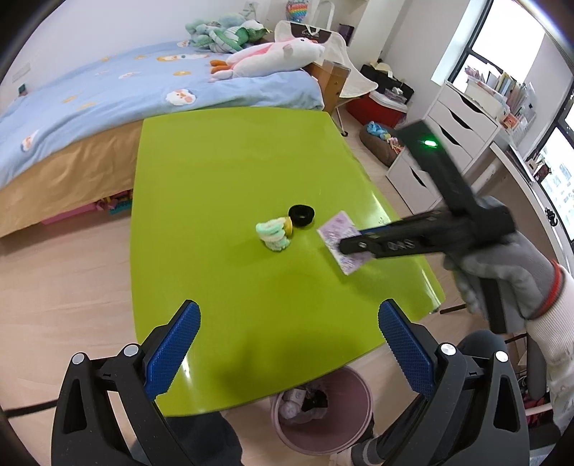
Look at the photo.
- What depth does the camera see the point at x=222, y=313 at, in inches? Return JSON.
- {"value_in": 9.0}
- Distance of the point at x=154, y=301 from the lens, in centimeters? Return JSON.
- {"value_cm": 21.6}
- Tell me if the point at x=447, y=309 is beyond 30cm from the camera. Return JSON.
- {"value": true}
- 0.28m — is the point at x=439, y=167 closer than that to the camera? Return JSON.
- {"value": true}
